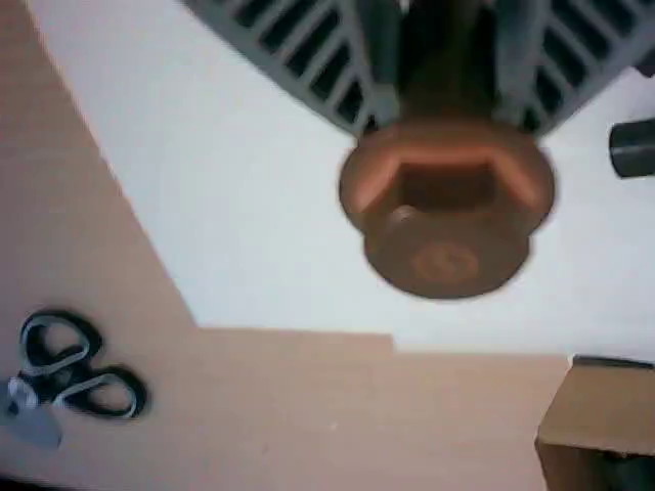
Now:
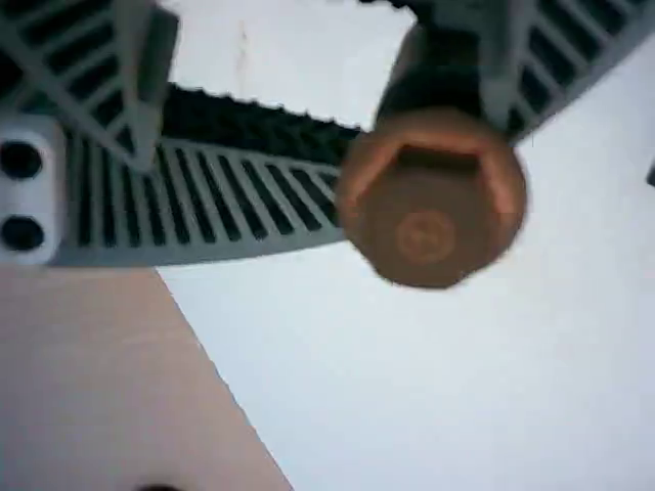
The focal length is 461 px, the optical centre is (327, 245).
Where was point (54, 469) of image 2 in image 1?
out of view
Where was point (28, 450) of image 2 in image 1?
out of view
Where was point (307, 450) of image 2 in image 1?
out of view
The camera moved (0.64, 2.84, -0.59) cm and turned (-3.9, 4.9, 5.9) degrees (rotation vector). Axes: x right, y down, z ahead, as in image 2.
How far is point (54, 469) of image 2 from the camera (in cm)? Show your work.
In image 1: out of view, so can't triangulate
Estimated depth ~ 21.6 cm
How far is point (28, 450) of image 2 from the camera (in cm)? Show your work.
In image 1: out of view, so can't triangulate
Estimated depth ~ 21.6 cm
